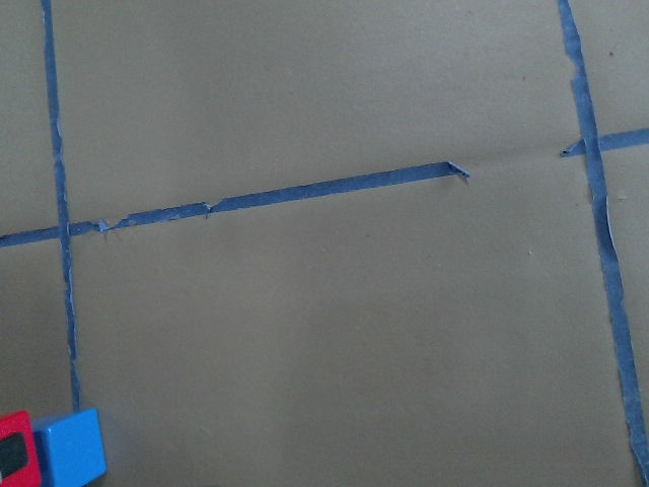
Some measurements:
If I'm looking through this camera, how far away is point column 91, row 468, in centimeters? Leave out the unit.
34.5
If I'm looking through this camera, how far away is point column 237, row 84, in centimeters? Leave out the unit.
35.7
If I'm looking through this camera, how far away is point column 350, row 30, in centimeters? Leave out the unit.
34.1
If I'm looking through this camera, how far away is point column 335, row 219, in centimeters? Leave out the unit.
33.6
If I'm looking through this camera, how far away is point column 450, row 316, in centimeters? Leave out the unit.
31.6
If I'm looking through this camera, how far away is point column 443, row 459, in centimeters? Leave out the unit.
31.2
